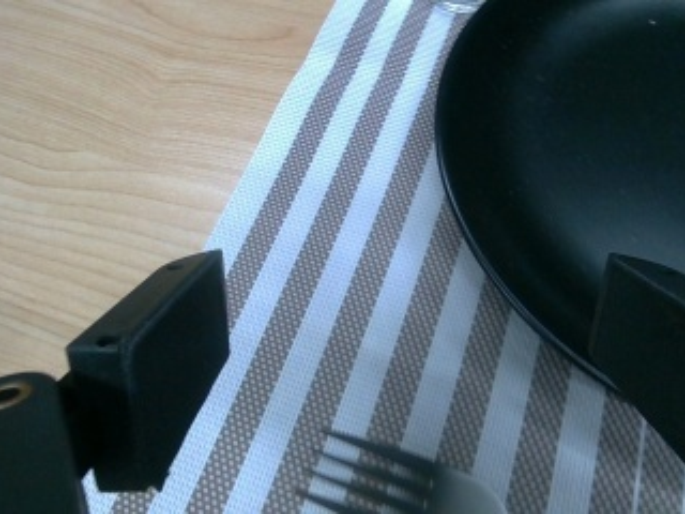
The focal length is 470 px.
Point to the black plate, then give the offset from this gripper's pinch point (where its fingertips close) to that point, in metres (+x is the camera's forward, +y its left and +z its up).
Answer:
[660, 138], offset (0.062, -0.109, 0.055)

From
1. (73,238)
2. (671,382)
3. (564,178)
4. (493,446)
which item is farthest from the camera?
(73,238)

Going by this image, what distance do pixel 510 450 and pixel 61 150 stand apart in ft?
0.727

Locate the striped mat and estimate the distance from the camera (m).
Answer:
[360, 247], 0.176 m

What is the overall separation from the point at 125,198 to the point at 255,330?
3.36 inches

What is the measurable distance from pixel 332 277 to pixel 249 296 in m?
0.032

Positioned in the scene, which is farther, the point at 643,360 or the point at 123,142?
the point at 123,142

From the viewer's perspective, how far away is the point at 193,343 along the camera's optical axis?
82 millimetres

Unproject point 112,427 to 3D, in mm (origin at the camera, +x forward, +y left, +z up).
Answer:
(67, 32, -24)

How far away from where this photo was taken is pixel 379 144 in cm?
19.5

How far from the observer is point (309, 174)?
193 mm

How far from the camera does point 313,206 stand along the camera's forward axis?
7.31 inches

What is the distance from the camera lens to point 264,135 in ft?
0.669

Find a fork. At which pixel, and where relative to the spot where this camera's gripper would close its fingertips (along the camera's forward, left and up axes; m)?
(392, 487), offset (0.027, -0.001, -0.061)

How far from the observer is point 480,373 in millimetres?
151

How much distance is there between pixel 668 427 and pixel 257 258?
5.46 inches

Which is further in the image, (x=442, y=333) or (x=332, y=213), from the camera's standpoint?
(x=332, y=213)

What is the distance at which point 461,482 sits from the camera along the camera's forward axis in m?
0.135

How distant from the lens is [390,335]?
0.160 meters

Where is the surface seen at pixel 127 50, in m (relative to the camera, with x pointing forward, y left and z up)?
(0.238, 0.108, 0.105)
